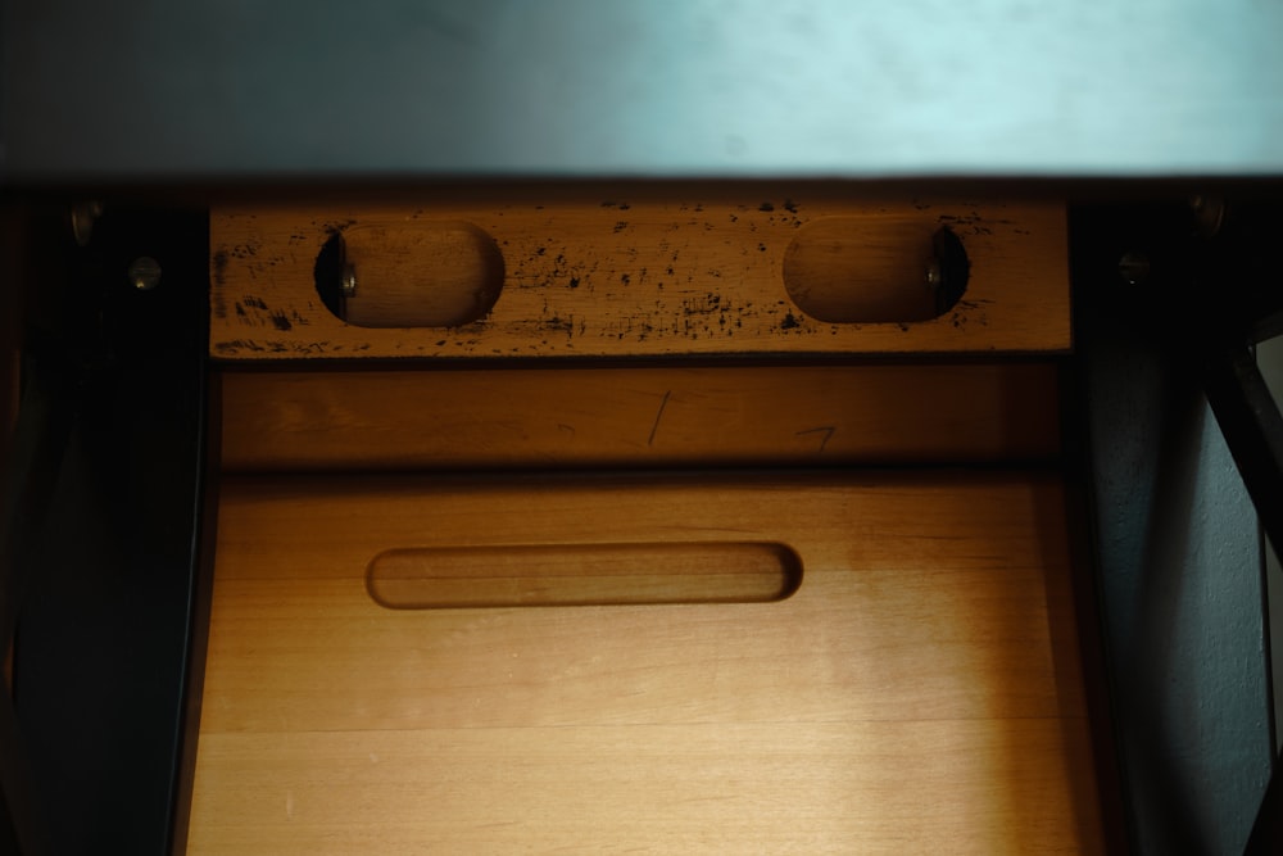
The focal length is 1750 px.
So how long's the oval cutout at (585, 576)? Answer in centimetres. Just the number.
17.7
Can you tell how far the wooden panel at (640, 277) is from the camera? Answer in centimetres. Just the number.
69.5
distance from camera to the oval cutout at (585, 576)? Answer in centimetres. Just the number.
71.0
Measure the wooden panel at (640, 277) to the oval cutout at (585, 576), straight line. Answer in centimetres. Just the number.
12.3
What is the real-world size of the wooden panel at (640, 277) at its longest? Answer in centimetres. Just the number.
33.6
